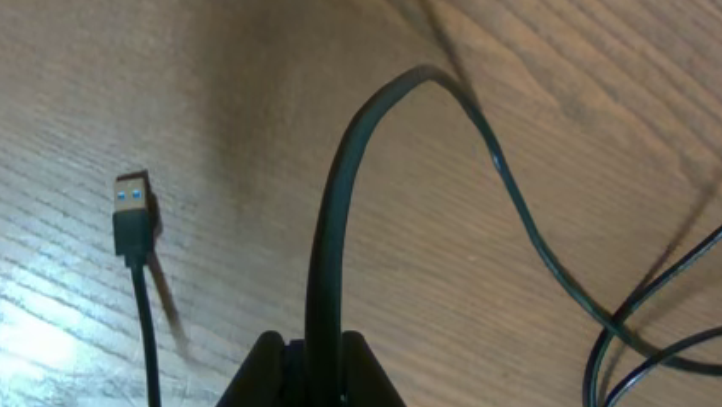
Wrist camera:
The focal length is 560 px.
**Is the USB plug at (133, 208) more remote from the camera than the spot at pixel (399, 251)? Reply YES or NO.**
NO

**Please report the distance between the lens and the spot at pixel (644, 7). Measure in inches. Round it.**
11 inches or so.

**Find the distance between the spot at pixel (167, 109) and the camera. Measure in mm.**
Somewhere near 218 millimeters.

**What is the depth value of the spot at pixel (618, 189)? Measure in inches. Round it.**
Depth: 12 inches.

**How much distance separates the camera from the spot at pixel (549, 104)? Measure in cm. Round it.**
Its depth is about 28 centimeters.

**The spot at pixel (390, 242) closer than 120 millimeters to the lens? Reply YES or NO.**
NO

